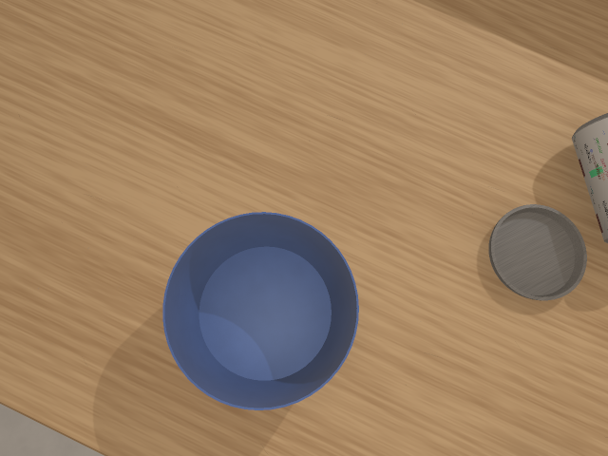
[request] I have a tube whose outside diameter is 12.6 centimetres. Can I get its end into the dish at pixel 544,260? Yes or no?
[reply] No
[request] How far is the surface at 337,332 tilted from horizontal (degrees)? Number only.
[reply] 78
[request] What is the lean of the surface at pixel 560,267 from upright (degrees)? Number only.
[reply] 90
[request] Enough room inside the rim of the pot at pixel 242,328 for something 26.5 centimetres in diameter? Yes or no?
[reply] No
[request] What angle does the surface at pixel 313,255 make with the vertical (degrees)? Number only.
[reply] 14
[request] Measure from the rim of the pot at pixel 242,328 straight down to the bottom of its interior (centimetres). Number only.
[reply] 7.7
